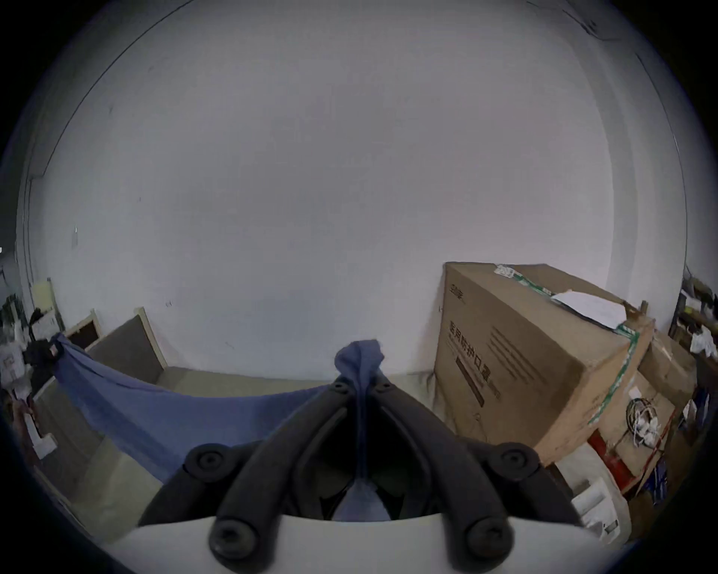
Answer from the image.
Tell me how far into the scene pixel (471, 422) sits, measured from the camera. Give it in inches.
Approximately 19.4 in.

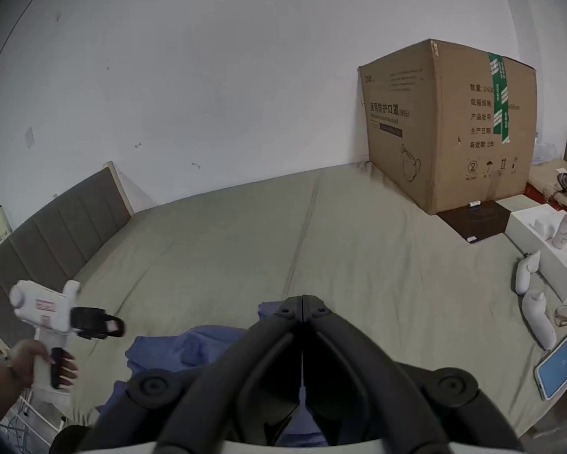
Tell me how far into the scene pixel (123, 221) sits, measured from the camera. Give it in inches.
Approximately 43.7 in.

